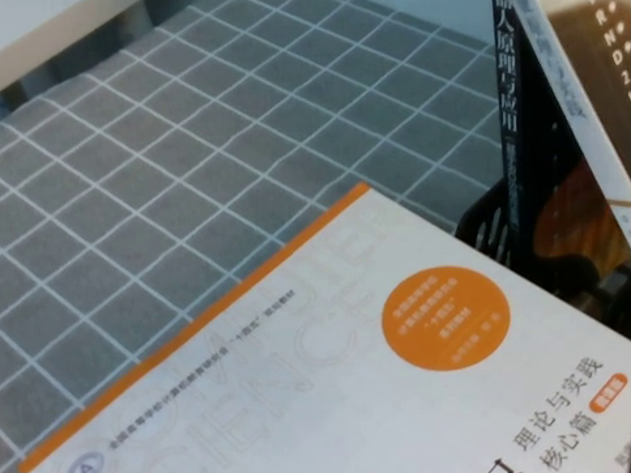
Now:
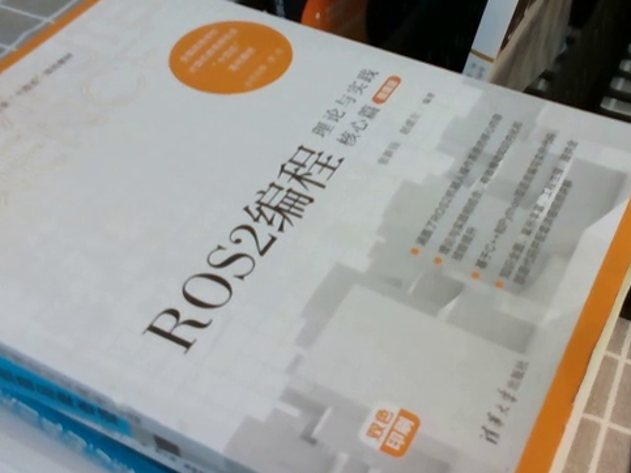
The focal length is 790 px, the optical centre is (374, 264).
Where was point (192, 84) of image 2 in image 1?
[400, 349]
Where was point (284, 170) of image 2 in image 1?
out of view
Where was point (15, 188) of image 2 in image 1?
[215, 463]
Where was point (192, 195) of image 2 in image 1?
out of view
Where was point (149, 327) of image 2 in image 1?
out of view
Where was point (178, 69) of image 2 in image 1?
[389, 327]
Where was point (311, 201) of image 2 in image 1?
out of view
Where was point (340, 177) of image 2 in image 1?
out of view
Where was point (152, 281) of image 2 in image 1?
out of view
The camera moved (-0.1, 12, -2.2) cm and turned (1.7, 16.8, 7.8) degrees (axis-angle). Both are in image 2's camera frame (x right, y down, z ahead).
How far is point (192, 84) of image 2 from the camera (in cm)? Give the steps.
Match in image 1: (400, 349)
Lens distortion: small
With the camera's turn undone = (400, 349) rotated by (-1.7, -16.8, -7.8) degrees = (178, 388)
Parallax in y = 388 - 84 = 304 px
Pixels from centre = 388 - 264 = 124 px
Depth = (focal length * move down - pixels from centre * move ahead) / parallax = (790 * 12 - 124 * (-2.2)) / 304 = (9480 - (-272.8)) / 304 = 9752.8 / 304 = 32.1 cm
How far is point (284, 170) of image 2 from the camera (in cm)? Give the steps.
Match in image 1: out of view, so can't triangulate
Estimated depth ~ 28.9 cm
